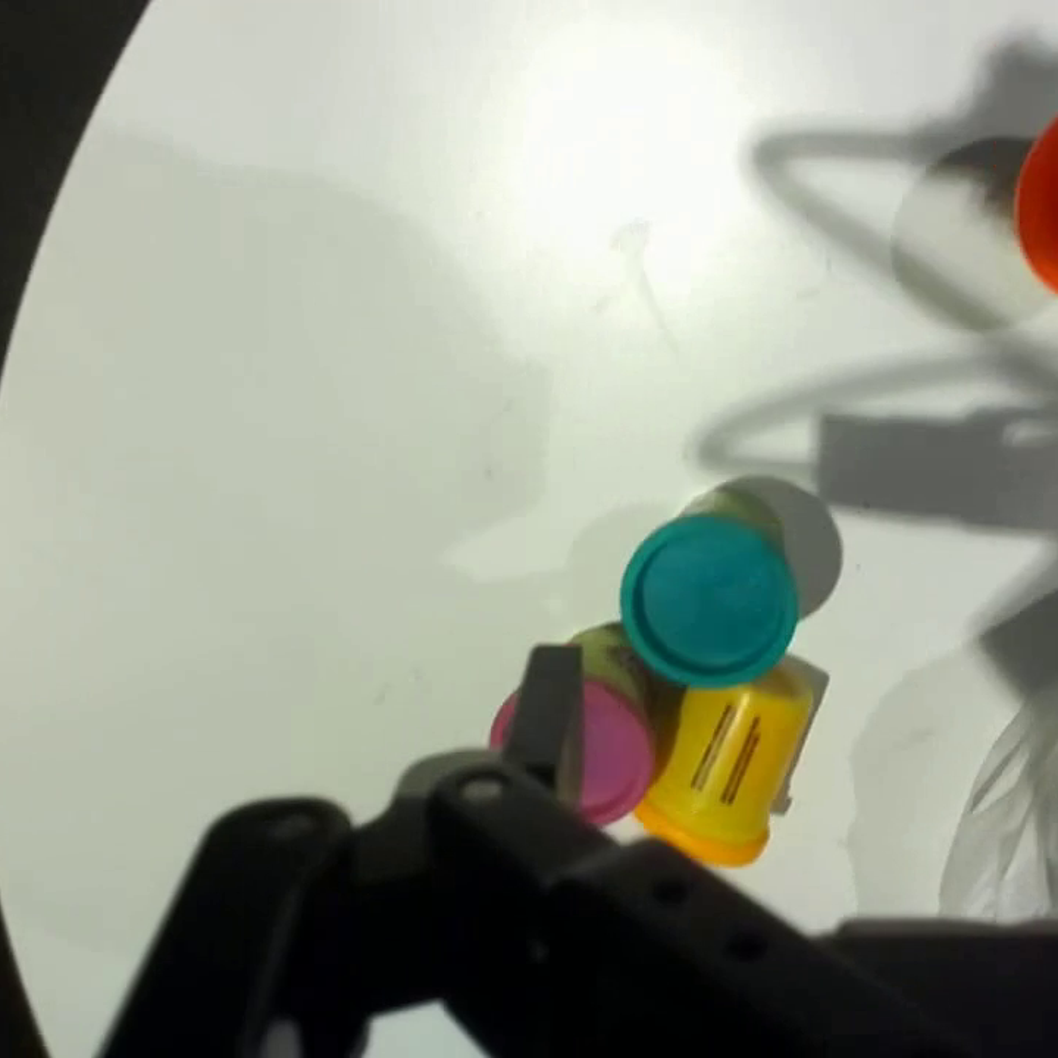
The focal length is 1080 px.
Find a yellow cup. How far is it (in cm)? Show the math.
Location: (735, 732)
Opposite edges: (667, 737), (785, 776)
Apparent size = sqrt((785 - 667)^2 + (776 - 737)^2) = 124 px
Real size: about 3.9 cm
Distance from the camera = focal length * real size / apparent size = 1080 * 3.9 / 124 = 34.0 cm
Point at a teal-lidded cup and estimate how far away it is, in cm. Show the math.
Location: (709, 589)
Opposite edges: (684, 510), (730, 685)
Apparent size = sqrt((730 - 684)^2 + (685 - 510)^2) = 181 px
Real size: about 5.3 cm
Distance from the camera = focal length * real size / apparent size = 1080 * 5.3 / 181 = 31.6 cm
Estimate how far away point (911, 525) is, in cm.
34.7
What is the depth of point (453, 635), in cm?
38.6
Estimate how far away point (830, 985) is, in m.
0.08
